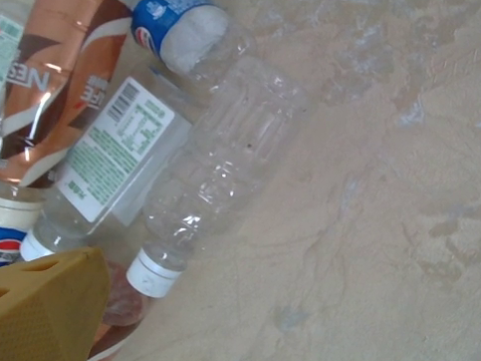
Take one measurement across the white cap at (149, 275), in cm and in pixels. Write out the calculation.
Real span ≈ 2.8 cm
Endpoints: (131, 265), (169, 287)
Span in the image = √((169 − 131)² + (287 − 265)²) = 44 px
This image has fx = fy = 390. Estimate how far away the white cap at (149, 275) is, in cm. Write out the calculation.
Depth = focal length × real span / span in the image = 390 × 2.8 / 44 = 24.8 cm
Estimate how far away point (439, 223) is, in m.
0.255
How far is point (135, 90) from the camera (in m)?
0.278
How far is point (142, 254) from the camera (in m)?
0.246
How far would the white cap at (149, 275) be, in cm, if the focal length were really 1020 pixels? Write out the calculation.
Depth = focal length × real span / span in the image = 1020 × 2.8 / 44 = 64.9 cm
